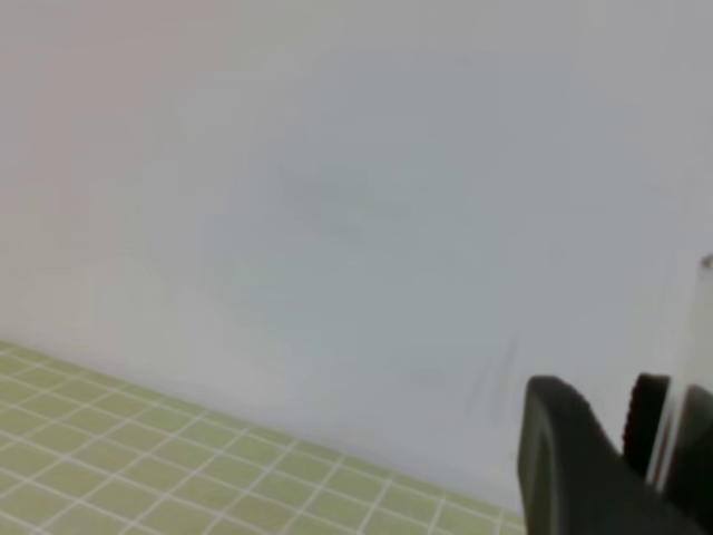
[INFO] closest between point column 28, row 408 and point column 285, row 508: point column 285, row 508
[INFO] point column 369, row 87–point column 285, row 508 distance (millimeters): 340
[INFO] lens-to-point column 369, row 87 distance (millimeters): 544
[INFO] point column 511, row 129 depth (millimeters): 514
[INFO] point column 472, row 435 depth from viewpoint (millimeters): 585
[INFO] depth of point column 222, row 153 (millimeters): 606
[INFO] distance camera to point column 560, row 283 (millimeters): 530
